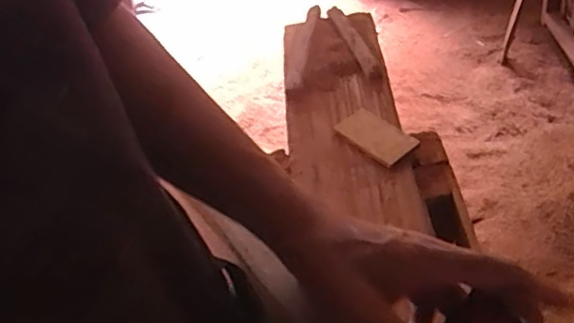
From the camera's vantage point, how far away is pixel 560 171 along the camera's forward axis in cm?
140.5

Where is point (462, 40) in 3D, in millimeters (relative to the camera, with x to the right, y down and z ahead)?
(646, -443, 2097)

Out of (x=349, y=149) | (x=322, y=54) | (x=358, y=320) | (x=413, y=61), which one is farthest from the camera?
(x=413, y=61)

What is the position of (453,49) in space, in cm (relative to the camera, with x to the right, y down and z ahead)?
(60.5, -40.8, 208.1)

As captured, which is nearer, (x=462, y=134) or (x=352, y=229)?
(x=352, y=229)

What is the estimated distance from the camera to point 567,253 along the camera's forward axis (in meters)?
1.24

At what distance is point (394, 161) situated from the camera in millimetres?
744

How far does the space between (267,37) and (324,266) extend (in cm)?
244.5

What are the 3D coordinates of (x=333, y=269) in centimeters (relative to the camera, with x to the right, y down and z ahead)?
(2.8, 6.1, 34.3)

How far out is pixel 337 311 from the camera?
0.34 meters

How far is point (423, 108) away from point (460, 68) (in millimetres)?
238

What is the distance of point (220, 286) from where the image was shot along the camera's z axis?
393 mm

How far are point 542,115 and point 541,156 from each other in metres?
0.29

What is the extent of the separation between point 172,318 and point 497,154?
1.39m

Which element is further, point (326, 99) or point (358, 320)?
point (326, 99)

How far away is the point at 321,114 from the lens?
0.84 meters

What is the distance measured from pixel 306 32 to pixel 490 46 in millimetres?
1285

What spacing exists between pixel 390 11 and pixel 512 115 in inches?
29.39

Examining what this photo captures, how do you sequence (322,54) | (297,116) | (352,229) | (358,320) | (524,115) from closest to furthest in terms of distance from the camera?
1. (358,320)
2. (352,229)
3. (297,116)
4. (322,54)
5. (524,115)

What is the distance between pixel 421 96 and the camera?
1958 millimetres

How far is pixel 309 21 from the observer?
3.306ft

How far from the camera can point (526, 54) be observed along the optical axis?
6.331 feet

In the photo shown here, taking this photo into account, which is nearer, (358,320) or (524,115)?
(358,320)
